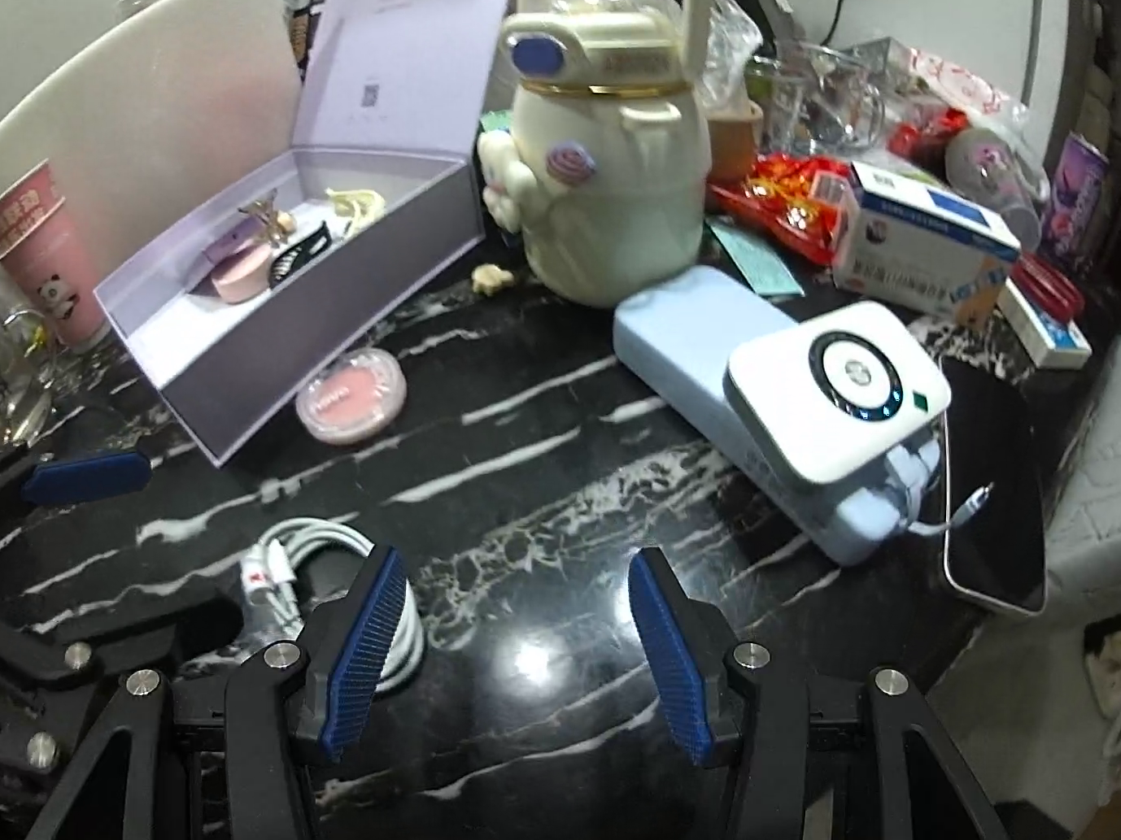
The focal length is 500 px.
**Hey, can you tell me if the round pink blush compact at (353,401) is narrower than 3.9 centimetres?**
No.

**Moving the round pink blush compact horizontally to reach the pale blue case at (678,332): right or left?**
Right.

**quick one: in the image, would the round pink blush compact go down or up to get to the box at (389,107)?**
Up.

